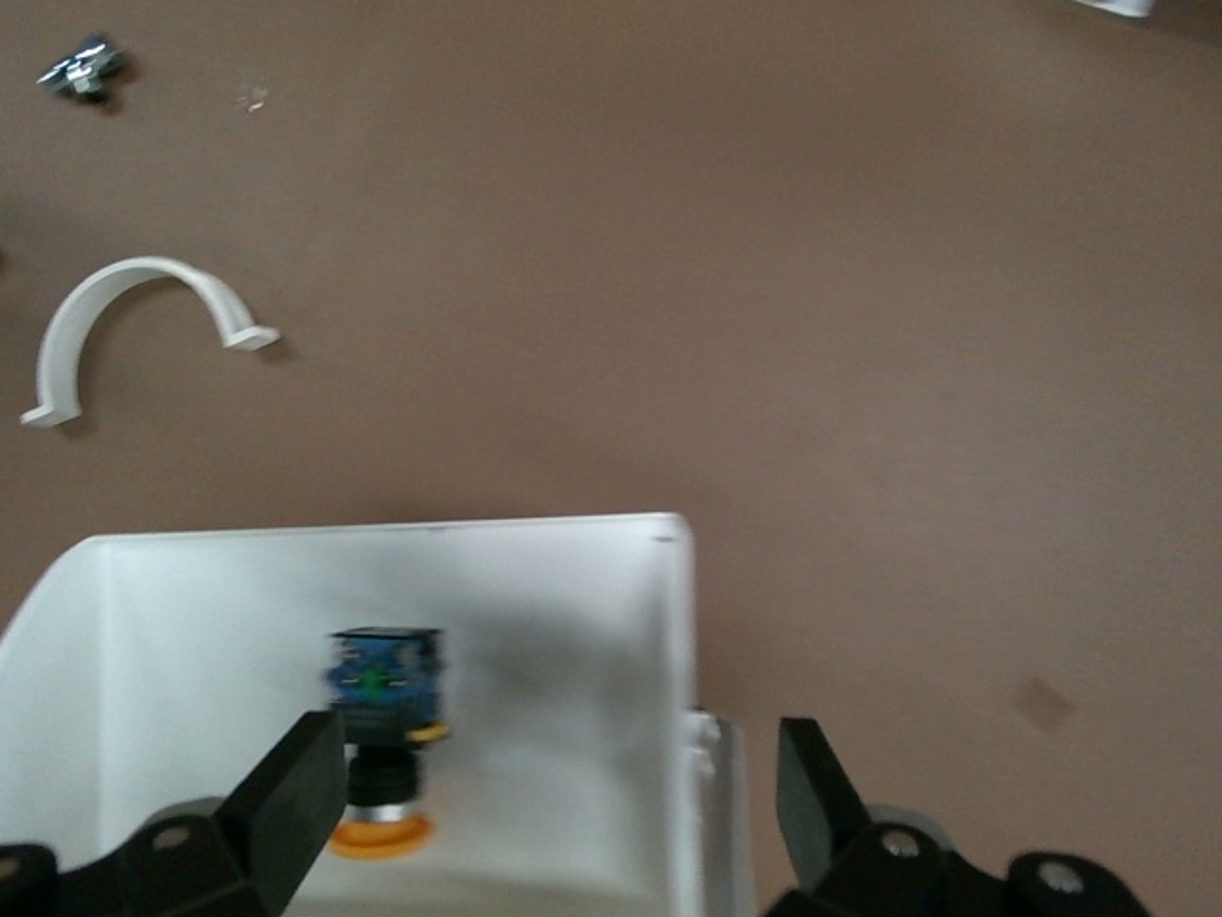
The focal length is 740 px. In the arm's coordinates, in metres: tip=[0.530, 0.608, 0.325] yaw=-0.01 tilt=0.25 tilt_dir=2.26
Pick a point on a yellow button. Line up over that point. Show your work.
Yellow button: pixel (388, 719)
Spot straight below the gripper: (638, 636)
Offset right in the picture ~ -0.091 m
Offset up in the picture ~ -0.027 m
Picture right, in the arm's axes = (cos(yaw), sin(yaw)) = (cos(-0.01), sin(-0.01)) = (1.000, -0.010)
Picture up, in the arm's axes = (-sin(yaw), cos(yaw)) = (0.010, 1.000)
Move = offset right * picture right + offset up * picture up = -0.091 * (1.000, -0.010) + (-0.027) * (0.010, 1.000) = (-0.091, -0.026) m
Goal = tip + move = (0.530, 0.608) + (-0.091, -0.026) = (0.439, 0.582) m
Length of the move = sqrt((-0.091)**2 + (-0.026)**2) = 0.095 m
Lined up to begin with (within 0.02 m)? 0.095 >= 0.02, so no
